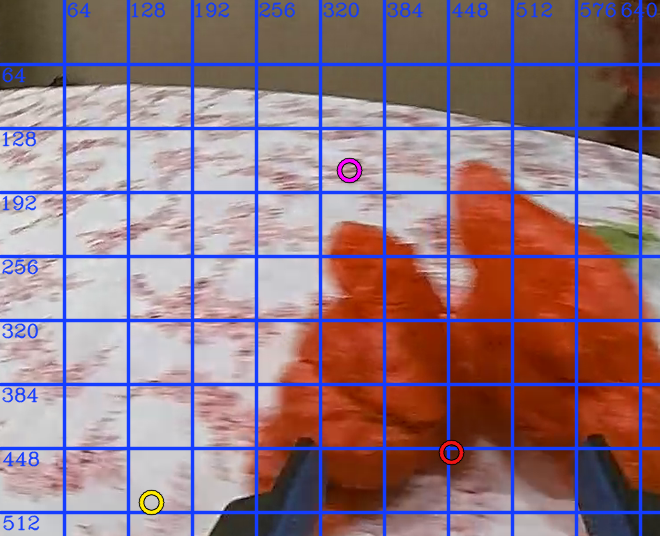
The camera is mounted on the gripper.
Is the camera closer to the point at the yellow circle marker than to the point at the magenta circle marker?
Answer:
Yep
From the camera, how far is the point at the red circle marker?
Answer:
19.3 centimetres.
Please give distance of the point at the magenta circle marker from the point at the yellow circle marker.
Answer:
It comes to 26.6 centimetres.
